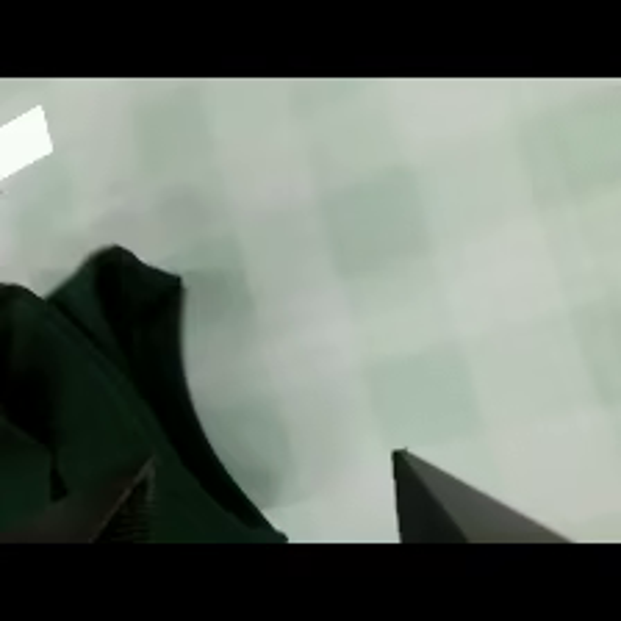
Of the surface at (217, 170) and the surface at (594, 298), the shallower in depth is the surface at (594, 298).
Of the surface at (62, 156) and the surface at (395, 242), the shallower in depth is the surface at (395, 242).
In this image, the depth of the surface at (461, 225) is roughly 0.247 m.
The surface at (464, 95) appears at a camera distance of 0.248 m.
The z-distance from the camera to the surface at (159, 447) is 0.281 m.
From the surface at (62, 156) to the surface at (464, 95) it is 0.205 m.
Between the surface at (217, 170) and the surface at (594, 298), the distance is 0.169 m.
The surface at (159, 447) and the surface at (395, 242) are 0.134 m apart.
